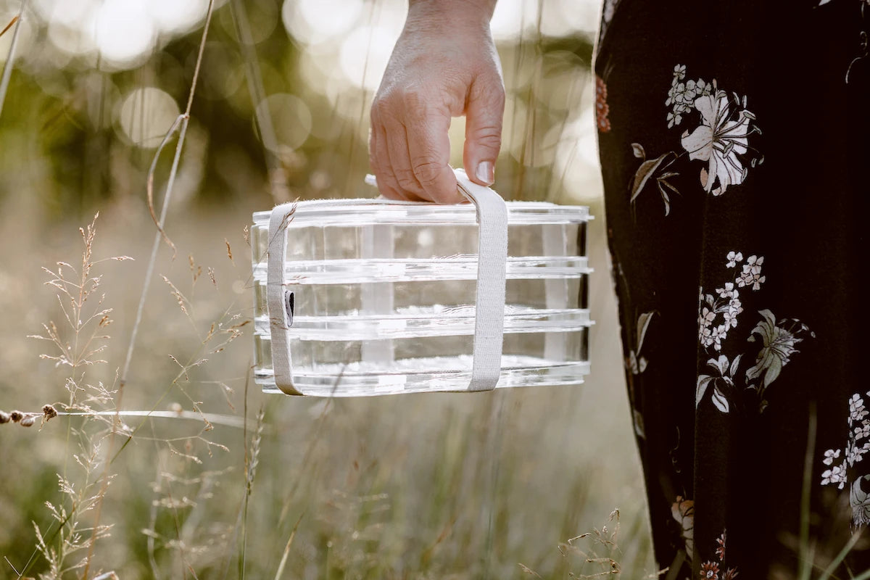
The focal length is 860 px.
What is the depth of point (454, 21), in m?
0.52
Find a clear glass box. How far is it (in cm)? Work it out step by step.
Location: (423, 296)
Edge pixels: (256, 299), (587, 291)
Apparent size = sqrt((587 - 256)**2 + (299 - 291)**2) = 331 px
True size ~ 21.7 cm
Distance = focal length * true size / apparent size = 860 * 21.7 / 331 = 56.4 cm
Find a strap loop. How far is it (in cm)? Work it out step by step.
Location: (488, 282)
Edge pixels: (486, 188), (490, 389)
Apparent size = sqrt((490 - 486)**2 + (389 - 188)**2) = 201 px
True size ~ 11.3 cm
Distance = focal length * true size / apparent size = 860 * 11.3 / 201 = 48.3 cm
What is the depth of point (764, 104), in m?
0.47
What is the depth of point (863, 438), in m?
0.46
